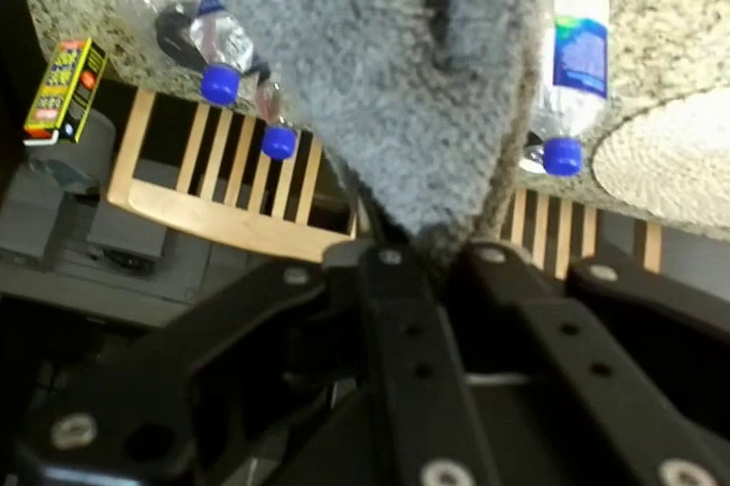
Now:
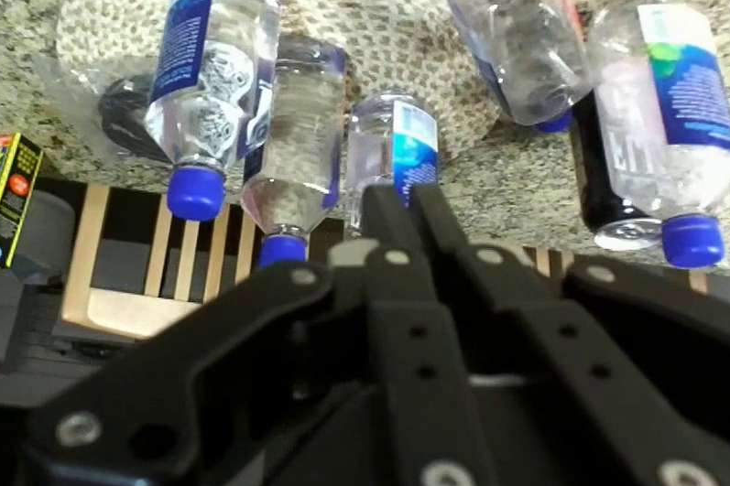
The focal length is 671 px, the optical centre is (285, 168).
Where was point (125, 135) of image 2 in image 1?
[173, 48]
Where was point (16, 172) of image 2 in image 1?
[86, 69]
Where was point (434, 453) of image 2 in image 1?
on the gripper
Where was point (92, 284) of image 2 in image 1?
[135, 175]
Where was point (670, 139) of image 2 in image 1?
[554, 82]
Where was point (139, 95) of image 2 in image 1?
[187, 17]
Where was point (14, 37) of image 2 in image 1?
out of view
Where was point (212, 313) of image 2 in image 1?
on the gripper
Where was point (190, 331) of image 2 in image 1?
on the gripper
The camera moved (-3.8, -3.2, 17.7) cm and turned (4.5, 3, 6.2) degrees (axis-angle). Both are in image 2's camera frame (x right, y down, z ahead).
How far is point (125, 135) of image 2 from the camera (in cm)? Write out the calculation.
Same point in image 1: (173, 48)
Lens distortion: small
Corrected for the turn = (173, 48) rotated by (-4.5, -3, -6.2) degrees = (128, 115)
Parallax in y = 115 - 135 = -20 px
Pixels from centre = 115 - 168 = -53 px
Depth = (focal length × move down - pixels from centre × move ahead) / parallax = (671 × (-3.2) - (-53) × 17.7) / (-20) = (-2147.2 - (-938.1)) / (-20) = -1209.1 / (-20) = 60.5 cm
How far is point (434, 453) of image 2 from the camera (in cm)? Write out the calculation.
Same point in image 1: it moves with the camera, so can't triangulate
Depth by eye ≈ 7.2 cm
